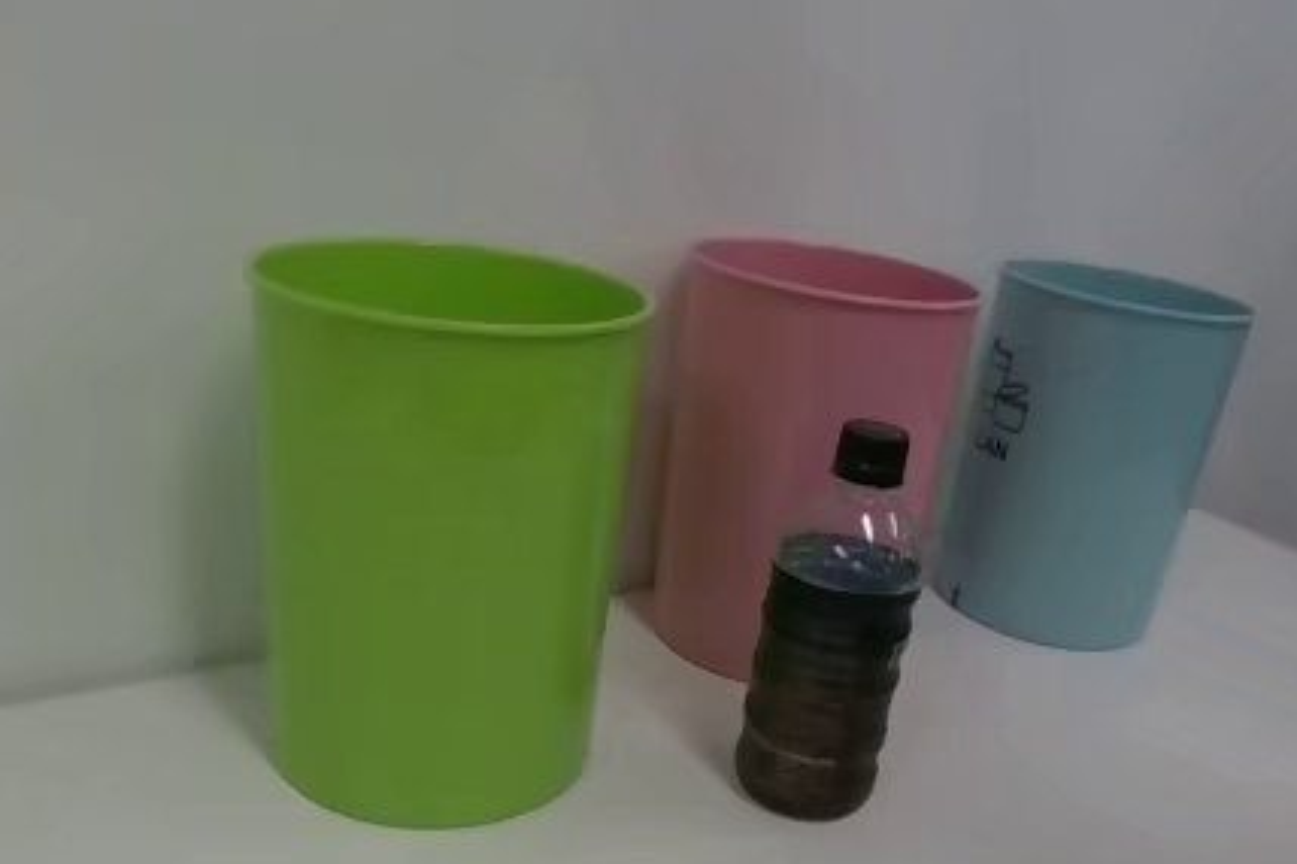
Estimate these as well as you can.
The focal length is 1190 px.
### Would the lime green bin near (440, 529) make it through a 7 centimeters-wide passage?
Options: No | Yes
No

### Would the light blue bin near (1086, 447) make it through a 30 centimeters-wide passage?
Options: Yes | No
Yes

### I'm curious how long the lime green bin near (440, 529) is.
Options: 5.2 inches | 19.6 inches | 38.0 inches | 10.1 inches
10.1 inches

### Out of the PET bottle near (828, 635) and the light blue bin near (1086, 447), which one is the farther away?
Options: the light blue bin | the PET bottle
the light blue bin

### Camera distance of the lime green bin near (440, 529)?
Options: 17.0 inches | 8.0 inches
17.0 inches

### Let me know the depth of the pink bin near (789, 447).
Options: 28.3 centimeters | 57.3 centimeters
57.3 centimeters

